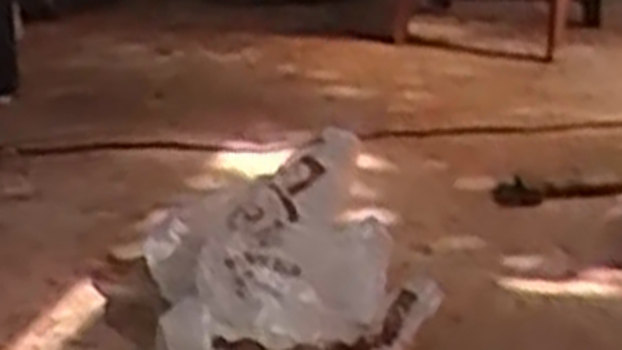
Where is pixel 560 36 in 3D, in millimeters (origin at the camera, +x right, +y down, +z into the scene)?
(461, -255, 2363)

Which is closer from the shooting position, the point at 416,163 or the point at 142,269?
the point at 142,269

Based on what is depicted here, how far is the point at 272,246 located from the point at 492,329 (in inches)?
10.07

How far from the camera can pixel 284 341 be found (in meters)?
1.096

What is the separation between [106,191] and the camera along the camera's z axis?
1646 mm

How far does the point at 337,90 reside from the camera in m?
2.197

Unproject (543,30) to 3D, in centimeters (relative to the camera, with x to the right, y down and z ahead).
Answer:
(43.1, -27.0, 238.3)

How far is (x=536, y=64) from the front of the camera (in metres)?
2.388

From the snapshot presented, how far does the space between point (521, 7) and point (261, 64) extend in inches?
20.76

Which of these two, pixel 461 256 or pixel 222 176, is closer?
pixel 461 256

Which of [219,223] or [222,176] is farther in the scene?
[222,176]

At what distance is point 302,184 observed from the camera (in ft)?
3.977

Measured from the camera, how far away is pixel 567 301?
1.356m

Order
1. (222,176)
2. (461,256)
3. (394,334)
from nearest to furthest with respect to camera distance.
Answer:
(394,334), (461,256), (222,176)

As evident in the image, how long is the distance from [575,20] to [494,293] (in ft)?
3.584

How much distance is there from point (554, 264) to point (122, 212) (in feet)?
1.680

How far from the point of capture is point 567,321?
4.266 ft

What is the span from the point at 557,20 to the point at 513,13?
0.169m

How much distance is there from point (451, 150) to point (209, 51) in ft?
1.483

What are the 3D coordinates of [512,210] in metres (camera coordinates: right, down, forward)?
(0.262, 0.046, 1.662)

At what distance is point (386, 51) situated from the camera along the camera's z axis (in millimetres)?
2364

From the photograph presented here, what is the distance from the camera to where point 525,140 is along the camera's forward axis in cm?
203.8

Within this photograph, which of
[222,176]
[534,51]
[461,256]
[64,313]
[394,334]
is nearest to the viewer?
[394,334]
